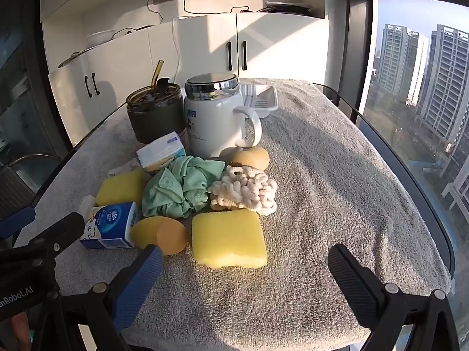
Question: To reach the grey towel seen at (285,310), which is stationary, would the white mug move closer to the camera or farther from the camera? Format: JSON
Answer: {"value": "closer"}

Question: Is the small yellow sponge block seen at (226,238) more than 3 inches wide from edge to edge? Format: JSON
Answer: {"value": false}

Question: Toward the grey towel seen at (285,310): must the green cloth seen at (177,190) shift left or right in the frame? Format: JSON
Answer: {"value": "right"}

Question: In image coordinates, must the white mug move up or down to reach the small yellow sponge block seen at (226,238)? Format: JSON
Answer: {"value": "down"}

